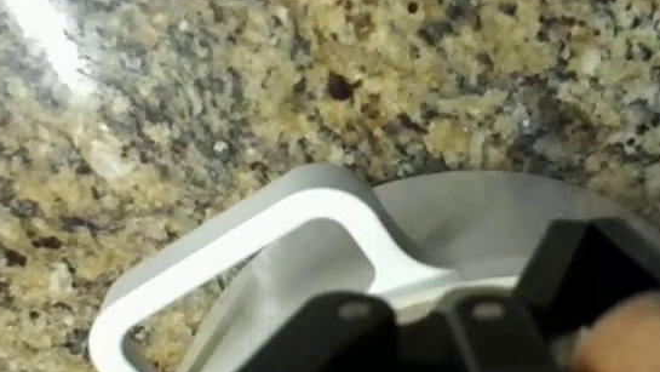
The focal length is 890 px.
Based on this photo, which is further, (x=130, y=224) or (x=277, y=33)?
(x=130, y=224)

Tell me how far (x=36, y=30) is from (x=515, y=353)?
22.9cm

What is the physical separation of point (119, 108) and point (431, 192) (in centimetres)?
10.8

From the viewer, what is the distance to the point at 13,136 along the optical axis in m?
0.310

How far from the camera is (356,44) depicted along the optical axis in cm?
29.9

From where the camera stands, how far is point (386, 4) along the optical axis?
0.966 feet

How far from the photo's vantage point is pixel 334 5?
0.294 metres

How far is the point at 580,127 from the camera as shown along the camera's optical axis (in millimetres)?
313

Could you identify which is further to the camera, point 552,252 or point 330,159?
point 330,159

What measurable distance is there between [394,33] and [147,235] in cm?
11.4

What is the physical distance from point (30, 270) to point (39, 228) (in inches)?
0.68

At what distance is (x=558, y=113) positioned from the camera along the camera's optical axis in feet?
1.019

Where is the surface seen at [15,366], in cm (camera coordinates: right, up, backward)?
(-11.6, -6.7, -34.6)

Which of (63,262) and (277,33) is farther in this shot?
(63,262)

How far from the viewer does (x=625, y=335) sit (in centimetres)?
11.5

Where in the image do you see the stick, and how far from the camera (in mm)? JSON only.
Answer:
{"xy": [658, 366], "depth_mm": 108}

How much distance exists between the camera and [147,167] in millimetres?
316

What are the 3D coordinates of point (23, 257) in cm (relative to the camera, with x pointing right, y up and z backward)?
(-10.7, -2.5, -32.8)
